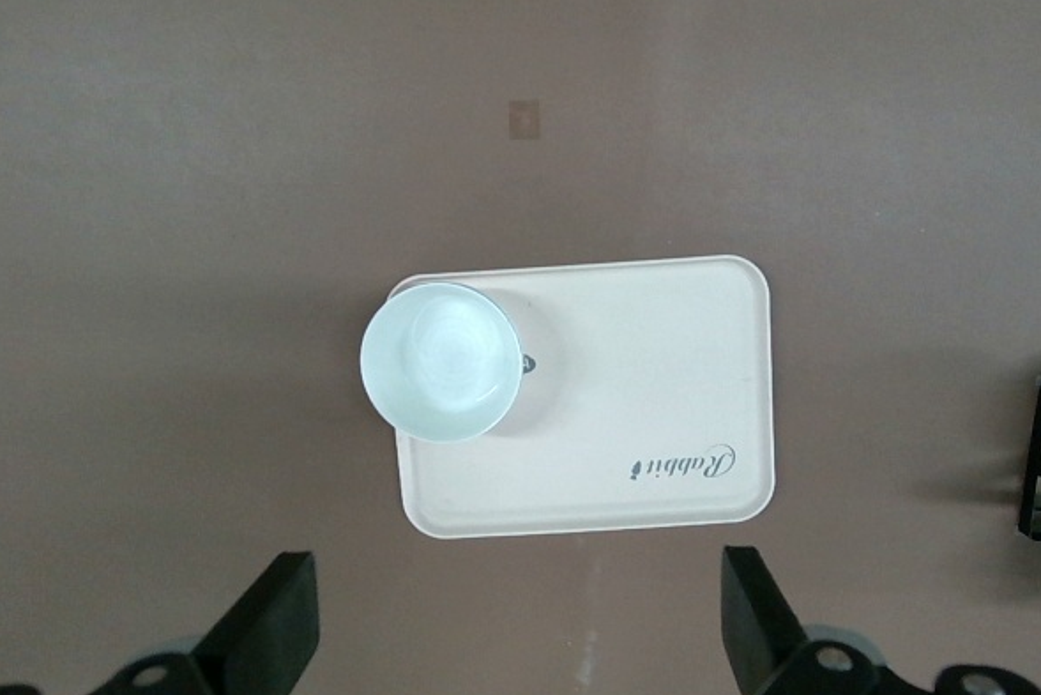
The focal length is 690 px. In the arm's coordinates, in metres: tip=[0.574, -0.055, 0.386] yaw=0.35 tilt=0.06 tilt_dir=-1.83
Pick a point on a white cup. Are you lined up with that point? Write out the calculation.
White cup: pixel (444, 361)
Going straight down, the gripper lands at: (569, 314)
Error right in the picture ≈ -0.100 m
Error up in the picture ≈ -0.034 m
Picture right, in the arm's axes = (cos(yaw), sin(yaw)) = (cos(0.35), sin(0.35)) = (0.939, 0.343)
Picture up, in the arm's axes = (-sin(yaw), cos(yaw)) = (-0.343, 0.939)
Move = error right * picture right + error up * picture up = -0.100 * (0.939, 0.343) + (-0.034) * (-0.343, 0.939) = (-0.082, -0.066) m
Goal = tip + move = (0.574, -0.055) + (-0.082, -0.066) = (0.492, -0.121) m
Length of the move = sqrt((-0.082)^2 + (-0.066)^2) = 0.105 m
Lined up (within 0.02 m)? 0.105 >= 0.02, so no
